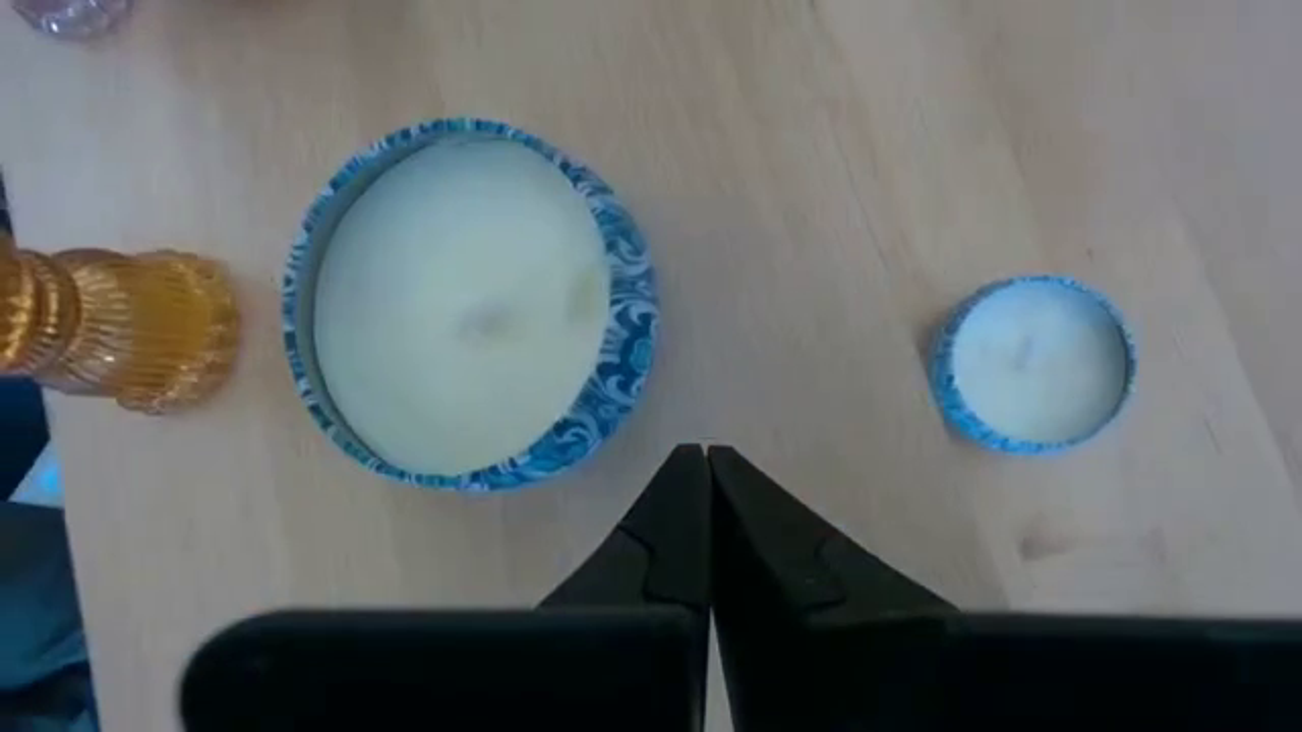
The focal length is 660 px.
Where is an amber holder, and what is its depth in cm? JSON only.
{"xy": [112, 324], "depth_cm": 13.0}
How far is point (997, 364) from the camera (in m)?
0.228
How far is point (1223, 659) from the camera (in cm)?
3.5
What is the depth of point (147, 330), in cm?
13.6
